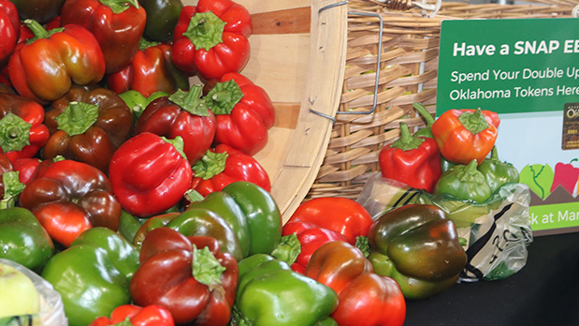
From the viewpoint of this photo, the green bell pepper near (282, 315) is 83.0 cm away.
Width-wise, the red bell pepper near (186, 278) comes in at 8.5 cm.
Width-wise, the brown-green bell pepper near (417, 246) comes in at 8.9 cm.
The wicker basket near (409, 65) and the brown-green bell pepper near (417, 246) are 25.1 cm apart.
